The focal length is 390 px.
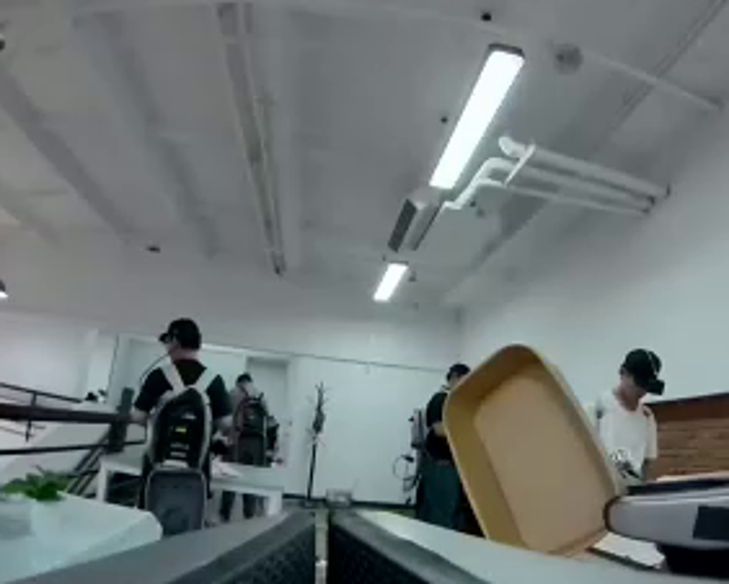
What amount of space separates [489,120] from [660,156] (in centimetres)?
159.2

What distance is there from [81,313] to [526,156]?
6.429 m

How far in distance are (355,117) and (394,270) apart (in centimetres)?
186.8

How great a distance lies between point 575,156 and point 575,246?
3.253ft

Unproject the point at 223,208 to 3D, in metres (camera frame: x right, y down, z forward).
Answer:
(-1.798, -1.107, 4.808)

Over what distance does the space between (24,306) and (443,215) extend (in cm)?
664.1

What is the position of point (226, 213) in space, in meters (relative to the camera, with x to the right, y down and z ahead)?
(-1.813, -1.067, 4.949)

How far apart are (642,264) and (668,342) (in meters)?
0.653

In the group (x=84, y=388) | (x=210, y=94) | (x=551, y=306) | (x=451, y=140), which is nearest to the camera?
(x=451, y=140)

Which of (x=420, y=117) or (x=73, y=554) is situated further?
(x=420, y=117)

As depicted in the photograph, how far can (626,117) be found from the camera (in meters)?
2.365

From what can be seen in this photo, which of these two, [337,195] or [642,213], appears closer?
[642,213]

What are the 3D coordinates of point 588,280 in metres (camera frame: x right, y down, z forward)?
(2.059, -0.126, 3.412)

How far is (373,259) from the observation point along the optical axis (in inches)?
216.96

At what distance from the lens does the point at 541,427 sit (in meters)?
0.292

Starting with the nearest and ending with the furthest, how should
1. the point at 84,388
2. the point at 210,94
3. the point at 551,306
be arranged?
the point at 210,94, the point at 551,306, the point at 84,388

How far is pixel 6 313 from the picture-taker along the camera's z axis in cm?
517.7

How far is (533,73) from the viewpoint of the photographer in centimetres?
236.7

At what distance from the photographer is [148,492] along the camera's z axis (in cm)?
166.2

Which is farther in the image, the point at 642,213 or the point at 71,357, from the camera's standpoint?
the point at 71,357

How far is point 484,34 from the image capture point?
2235 mm

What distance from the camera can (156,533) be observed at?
1.134m

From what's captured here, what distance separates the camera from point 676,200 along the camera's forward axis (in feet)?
8.049
